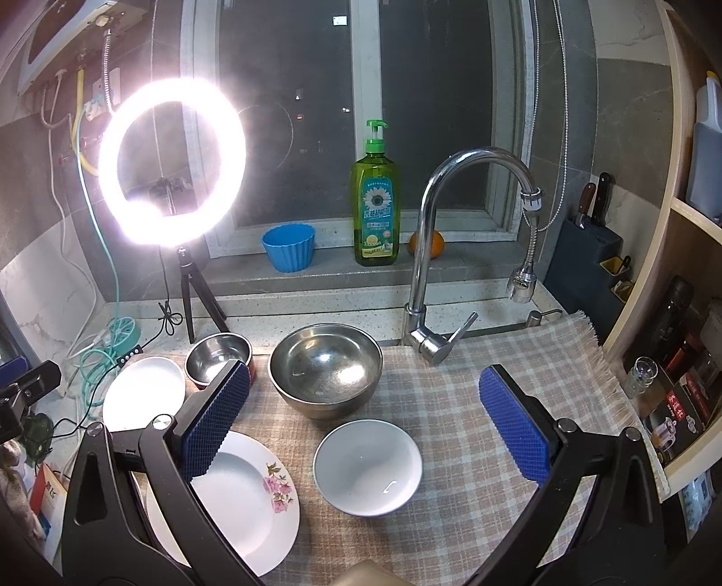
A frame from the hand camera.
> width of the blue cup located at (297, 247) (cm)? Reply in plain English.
The blue cup located at (297, 247) is roughly 9.7 cm across.
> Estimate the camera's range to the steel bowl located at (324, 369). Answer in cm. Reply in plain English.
The distance from the camera to the steel bowl located at (324, 369) is 37.5 cm.
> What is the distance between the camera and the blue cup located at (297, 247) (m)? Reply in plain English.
The blue cup located at (297, 247) is at a depth of 0.516 m.
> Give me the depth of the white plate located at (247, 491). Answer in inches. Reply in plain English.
In camera coordinates, the white plate located at (247, 491) has a depth of 9.4 in.
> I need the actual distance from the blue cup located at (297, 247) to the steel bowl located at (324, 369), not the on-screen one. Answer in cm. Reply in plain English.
Going straight from the blue cup located at (297, 247) to the steel bowl located at (324, 369) covers 24.7 cm.
